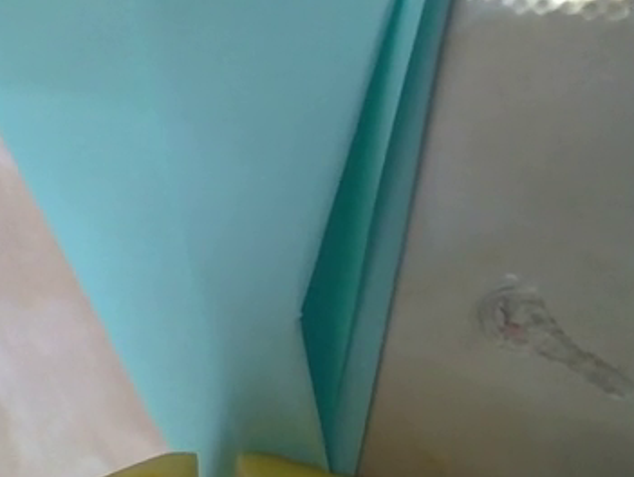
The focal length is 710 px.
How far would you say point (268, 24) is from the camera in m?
0.073

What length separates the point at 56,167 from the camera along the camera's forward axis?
95 mm

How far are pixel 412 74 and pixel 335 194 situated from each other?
0.58 inches

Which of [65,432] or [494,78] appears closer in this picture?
[494,78]

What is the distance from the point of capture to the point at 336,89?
7.1 cm

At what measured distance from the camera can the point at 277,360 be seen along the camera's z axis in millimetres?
84

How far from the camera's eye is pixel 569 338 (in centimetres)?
6.6

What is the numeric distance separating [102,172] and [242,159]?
23 mm

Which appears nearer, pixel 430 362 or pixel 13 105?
pixel 430 362

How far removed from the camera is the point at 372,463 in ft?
0.267

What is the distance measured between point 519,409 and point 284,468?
29 mm

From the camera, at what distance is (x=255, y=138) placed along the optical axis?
7.8 centimetres

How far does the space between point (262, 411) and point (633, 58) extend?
0.181 feet

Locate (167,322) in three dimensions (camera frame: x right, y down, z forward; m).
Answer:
(-0.020, 0.011, 0.092)

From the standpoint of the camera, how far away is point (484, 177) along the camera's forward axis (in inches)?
2.59

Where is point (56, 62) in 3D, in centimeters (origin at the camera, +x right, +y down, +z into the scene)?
(-3.4, -2.3, 9.0)

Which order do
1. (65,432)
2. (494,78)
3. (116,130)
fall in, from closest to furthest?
(494,78) < (116,130) < (65,432)

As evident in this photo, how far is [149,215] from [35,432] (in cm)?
5.2

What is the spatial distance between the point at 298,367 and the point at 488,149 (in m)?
0.034

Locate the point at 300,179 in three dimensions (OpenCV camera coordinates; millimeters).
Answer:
(-2, -6, 76)

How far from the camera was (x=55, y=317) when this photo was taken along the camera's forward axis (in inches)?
4.11

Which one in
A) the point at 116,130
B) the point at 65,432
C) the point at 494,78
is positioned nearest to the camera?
the point at 494,78

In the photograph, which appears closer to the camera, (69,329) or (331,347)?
(331,347)
